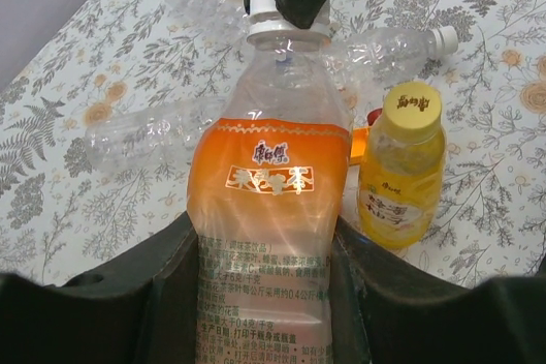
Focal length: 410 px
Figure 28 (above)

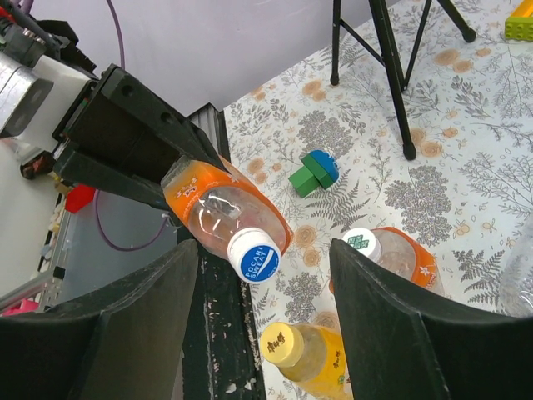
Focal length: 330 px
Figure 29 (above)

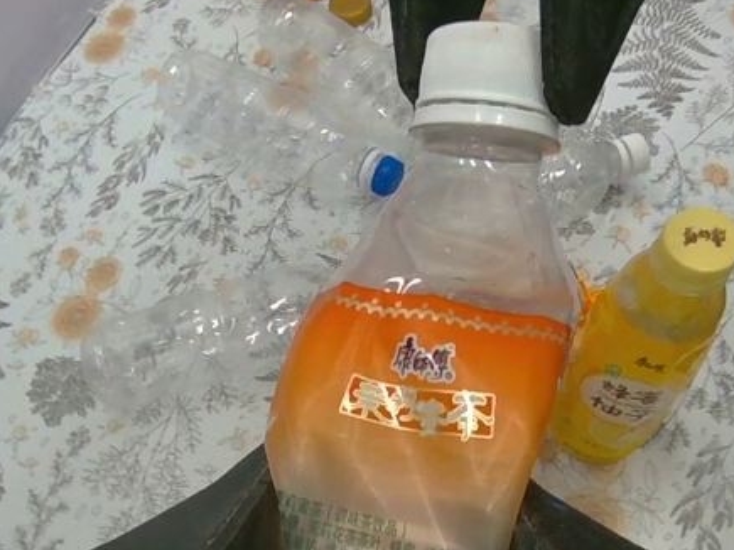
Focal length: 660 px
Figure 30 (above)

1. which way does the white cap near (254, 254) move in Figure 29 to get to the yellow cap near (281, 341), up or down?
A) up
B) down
B) down
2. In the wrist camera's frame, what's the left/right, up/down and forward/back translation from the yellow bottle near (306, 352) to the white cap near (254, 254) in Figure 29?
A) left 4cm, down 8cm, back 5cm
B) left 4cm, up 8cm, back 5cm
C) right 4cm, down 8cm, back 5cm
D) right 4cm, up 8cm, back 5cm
B) left 4cm, up 8cm, back 5cm
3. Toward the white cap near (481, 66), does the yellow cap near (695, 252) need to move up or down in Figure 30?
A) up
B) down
A) up
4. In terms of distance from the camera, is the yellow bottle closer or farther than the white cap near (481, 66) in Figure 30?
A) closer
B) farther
B) farther
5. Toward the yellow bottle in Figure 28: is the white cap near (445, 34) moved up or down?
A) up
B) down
B) down
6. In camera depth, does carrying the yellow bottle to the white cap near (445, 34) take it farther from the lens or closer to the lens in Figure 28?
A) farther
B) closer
A) farther
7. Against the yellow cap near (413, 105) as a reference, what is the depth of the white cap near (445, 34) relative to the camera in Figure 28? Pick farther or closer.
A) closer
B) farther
B) farther
